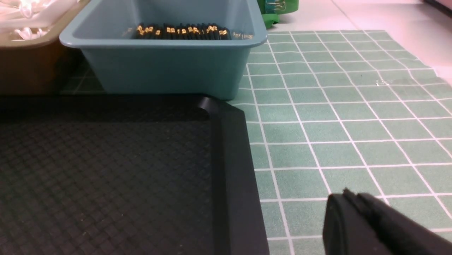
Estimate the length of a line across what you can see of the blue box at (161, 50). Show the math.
Physical size ≈ 17.6 cm
Opposite edges: (81, 50), (250, 50)
Size in pixels = 250 - 81 = 169 px
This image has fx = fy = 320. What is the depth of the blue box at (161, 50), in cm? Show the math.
Depth = focal length * physical size / size in pixels = 320 * 17.6 / 169 = 33.3 cm
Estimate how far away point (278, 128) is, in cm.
35.5
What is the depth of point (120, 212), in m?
0.257
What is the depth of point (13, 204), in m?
0.263
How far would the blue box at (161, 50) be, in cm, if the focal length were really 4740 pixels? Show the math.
Depth = focal length * physical size / size in pixels = 4740 * 17.6 / 169 = 493.6 cm
